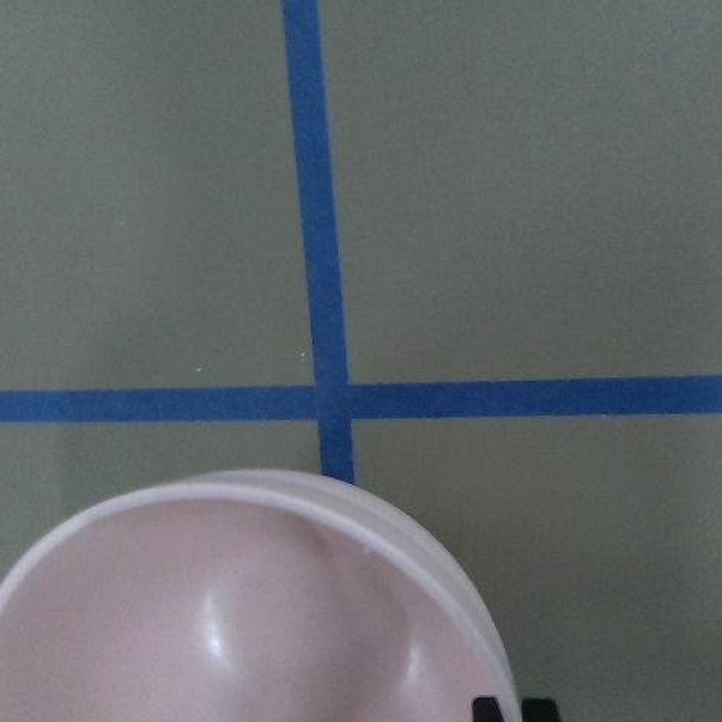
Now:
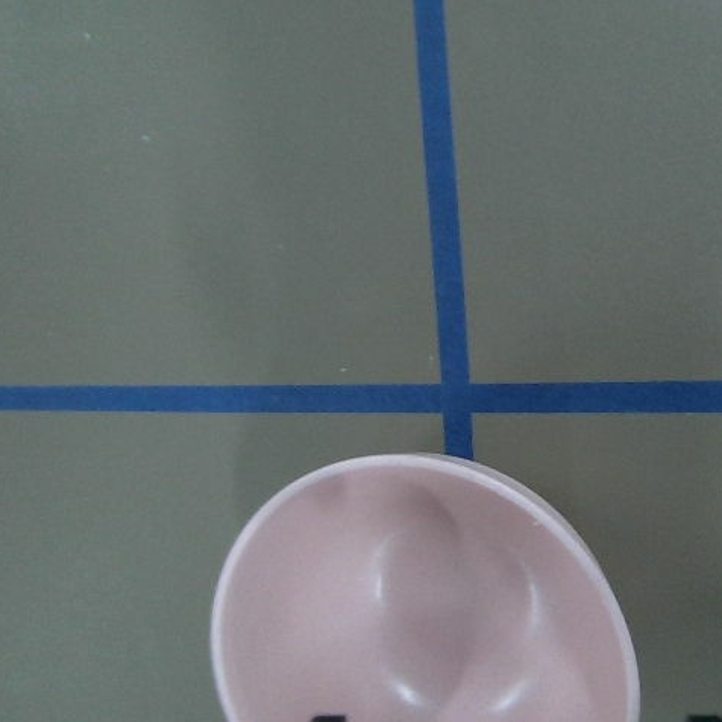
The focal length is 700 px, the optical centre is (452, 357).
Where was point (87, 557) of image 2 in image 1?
out of view
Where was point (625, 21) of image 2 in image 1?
out of view
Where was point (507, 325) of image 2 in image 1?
[391, 312]
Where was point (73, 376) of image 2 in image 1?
out of view
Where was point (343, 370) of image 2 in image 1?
[195, 368]
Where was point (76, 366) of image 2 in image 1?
out of view
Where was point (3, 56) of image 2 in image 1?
out of view
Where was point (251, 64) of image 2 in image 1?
out of view
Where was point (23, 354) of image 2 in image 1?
out of view
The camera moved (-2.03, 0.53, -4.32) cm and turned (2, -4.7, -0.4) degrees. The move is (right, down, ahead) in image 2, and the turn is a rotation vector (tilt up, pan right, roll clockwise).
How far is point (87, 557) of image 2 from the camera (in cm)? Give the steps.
Same point in image 1: out of view, so can't triangulate
Estimated depth ≈ 29.8 cm
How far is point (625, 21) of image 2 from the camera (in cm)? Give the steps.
Same point in image 1: out of view, so can't triangulate
Estimated depth ≈ 22.7 cm
